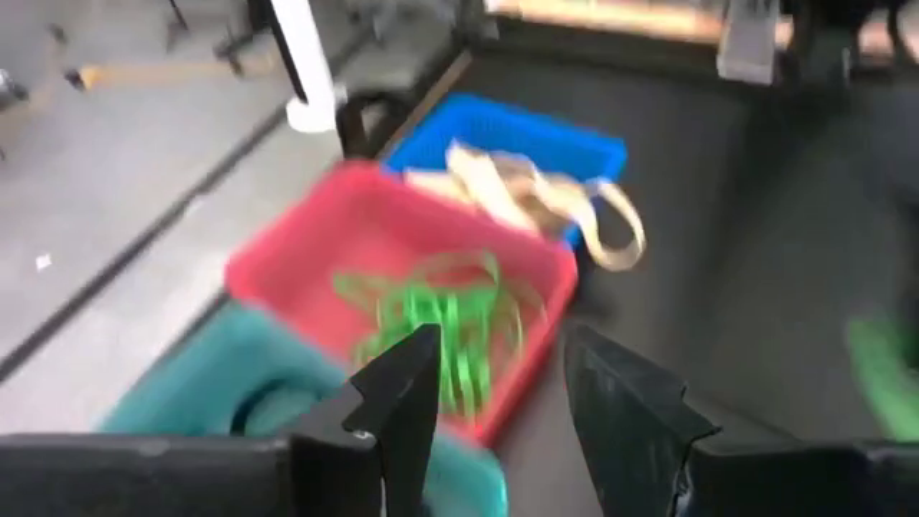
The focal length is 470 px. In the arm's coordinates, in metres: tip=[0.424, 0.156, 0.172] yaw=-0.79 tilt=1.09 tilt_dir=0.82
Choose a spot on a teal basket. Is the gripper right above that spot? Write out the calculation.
Teal basket: at (216, 366)
Where the gripper would land: (510, 489)
Error right in the image ~ -0.162 m
Error up in the image ~ 0.076 m
Image right, in the arm's axes = (cos(yaw), sin(yaw)) = (cos(-0.79), sin(-0.79)) = (0.704, -0.710)
Image up, in the arm's axes = (-sin(yaw), cos(yaw)) = (0.710, 0.704)
Move = error right * image right + error up * image up = -0.162 * (0.704, -0.710) + 0.076 * (0.710, 0.704) = (-0.060, 0.169) m
Target = tip + move = (0.424, 0.156) + (-0.060, 0.169) = (0.364, 0.325) m
Distance to move = sqrt((-0.060)**2 + 0.169**2) = 0.179 m
Lined up (within 0.02 m)? 0.179 >= 0.02, so no
